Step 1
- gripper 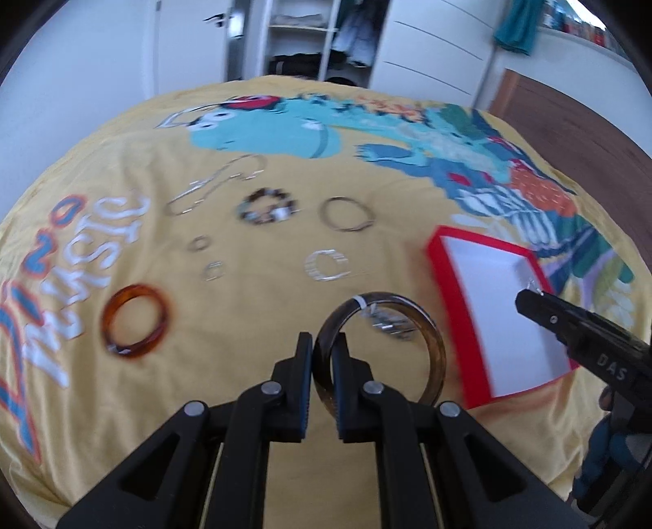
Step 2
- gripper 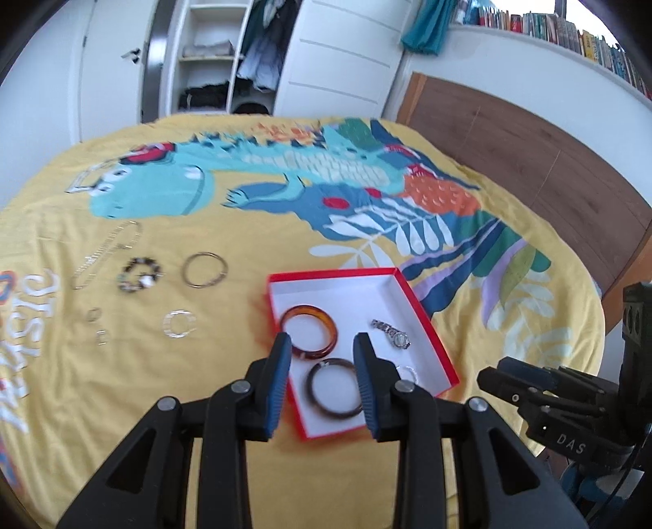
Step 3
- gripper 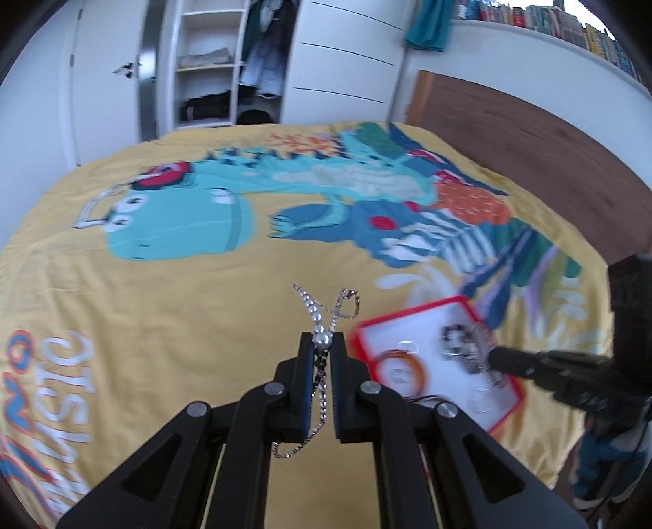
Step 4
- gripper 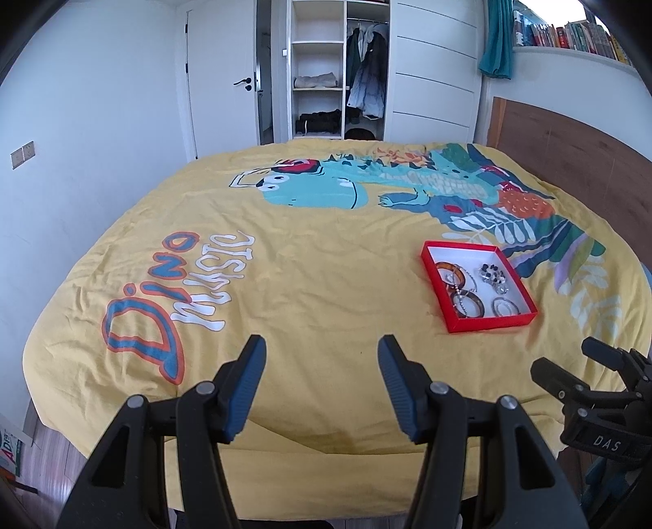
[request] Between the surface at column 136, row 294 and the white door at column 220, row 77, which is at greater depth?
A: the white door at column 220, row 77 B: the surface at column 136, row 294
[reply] A: the white door at column 220, row 77
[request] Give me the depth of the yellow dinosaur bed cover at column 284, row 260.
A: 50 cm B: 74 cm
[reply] A: 50 cm
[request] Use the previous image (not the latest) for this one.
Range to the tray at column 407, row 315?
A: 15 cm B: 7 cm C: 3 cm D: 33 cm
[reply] D: 33 cm
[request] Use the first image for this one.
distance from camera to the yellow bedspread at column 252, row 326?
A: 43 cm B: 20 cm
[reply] B: 20 cm
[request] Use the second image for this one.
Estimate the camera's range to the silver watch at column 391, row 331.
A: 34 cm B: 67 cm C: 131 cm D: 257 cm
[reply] A: 34 cm
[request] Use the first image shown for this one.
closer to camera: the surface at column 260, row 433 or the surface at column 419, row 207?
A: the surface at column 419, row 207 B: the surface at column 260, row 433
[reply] B: the surface at column 260, row 433
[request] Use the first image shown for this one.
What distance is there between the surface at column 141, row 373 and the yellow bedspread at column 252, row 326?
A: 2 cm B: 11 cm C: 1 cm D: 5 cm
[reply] B: 11 cm
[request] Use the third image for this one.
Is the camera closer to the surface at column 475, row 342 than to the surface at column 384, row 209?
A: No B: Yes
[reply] B: Yes
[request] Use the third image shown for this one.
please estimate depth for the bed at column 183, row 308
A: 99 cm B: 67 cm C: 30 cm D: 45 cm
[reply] C: 30 cm
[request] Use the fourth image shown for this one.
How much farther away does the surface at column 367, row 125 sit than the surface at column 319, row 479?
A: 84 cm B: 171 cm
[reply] B: 171 cm
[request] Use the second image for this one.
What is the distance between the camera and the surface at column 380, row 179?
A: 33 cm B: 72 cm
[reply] B: 72 cm
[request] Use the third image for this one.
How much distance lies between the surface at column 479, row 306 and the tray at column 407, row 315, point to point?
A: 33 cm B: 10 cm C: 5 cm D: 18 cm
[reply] D: 18 cm
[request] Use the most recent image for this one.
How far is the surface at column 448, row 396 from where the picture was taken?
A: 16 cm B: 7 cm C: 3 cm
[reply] B: 7 cm
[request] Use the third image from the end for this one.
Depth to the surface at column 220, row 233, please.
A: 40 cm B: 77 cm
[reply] A: 40 cm
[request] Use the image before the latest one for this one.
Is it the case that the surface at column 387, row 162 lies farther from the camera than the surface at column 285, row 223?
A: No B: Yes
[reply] B: Yes
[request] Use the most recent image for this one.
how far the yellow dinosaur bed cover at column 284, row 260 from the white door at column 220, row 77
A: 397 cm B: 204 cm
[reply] B: 204 cm
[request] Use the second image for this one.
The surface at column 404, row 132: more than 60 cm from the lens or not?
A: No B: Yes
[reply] B: Yes
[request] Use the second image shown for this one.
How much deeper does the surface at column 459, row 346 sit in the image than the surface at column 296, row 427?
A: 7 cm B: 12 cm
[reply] B: 12 cm
